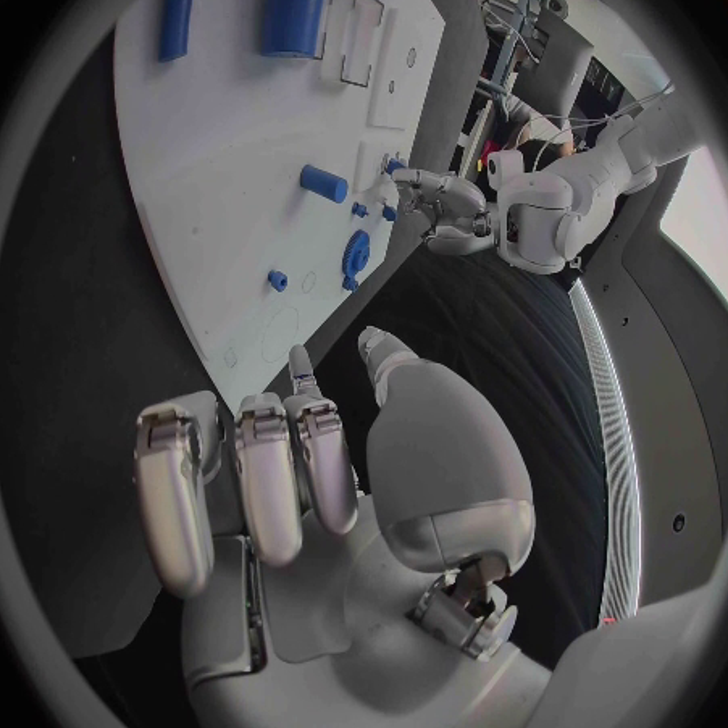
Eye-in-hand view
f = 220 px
Query: Compare the depth of the surface at (481, 307) and the surface at (364, 184); which is closer to the camera?
Options: the surface at (481, 307) | the surface at (364, 184)
Result: the surface at (364, 184)
Query: Looking at this photo, is the surface at (244, 263) or the surface at (494, 339) farther from where the picture was taken?
Options: the surface at (244, 263) | the surface at (494, 339)
Result: the surface at (494, 339)
Query: Judge whether the surface at (238, 338) lies more than 30 cm away from the camera.
Options: Yes | No
Result: No
Query: Estimate the real-world distance between the surface at (313, 144) and the surface at (244, 263).
Options: 18.9 cm | 38.1 cm | 9.4 cm | 77.0 cm
Result: 9.4 cm
Query: Would you say the surface at (313, 144) or the surface at (468, 158) is farther from the camera?
Options: the surface at (313, 144) | the surface at (468, 158)
Result: the surface at (468, 158)
